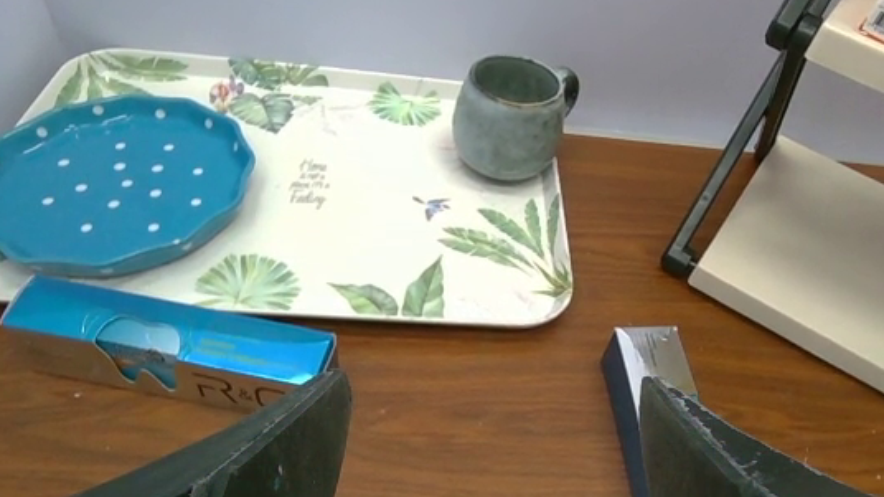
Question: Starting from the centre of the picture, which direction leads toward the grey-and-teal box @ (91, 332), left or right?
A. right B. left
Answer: B

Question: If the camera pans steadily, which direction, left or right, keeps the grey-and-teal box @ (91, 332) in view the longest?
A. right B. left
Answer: B

